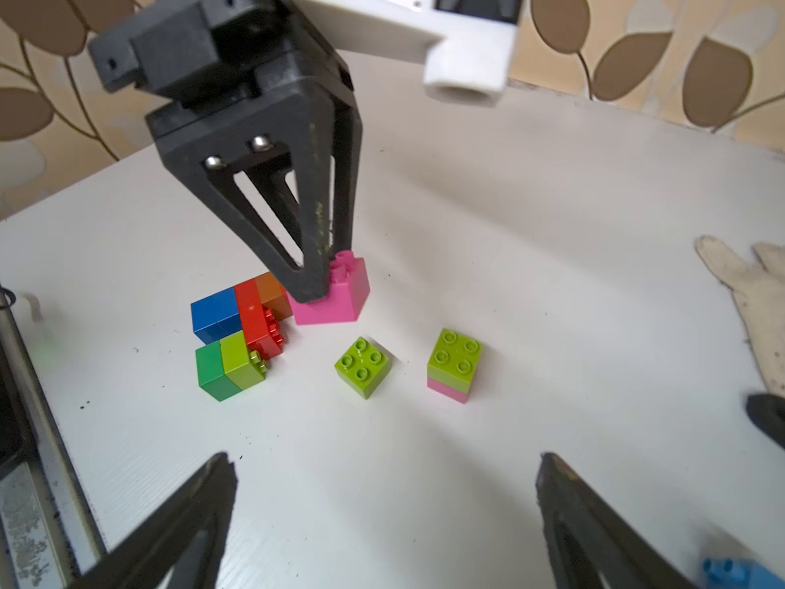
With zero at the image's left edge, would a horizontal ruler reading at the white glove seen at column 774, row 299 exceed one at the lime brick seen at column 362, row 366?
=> Yes
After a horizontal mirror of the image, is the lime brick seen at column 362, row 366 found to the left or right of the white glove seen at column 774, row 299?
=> Right
